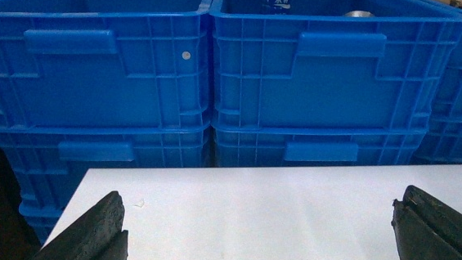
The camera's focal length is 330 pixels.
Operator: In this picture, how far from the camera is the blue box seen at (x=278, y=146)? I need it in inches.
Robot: Looks like 18.8 inches.
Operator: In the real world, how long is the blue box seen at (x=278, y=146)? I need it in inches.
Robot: Around 11.7 inches long.
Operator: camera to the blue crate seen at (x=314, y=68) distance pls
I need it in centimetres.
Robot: Estimated at 41.9 centimetres.
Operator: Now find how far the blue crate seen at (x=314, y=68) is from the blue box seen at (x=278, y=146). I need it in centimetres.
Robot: That's roughly 12.5 centimetres.
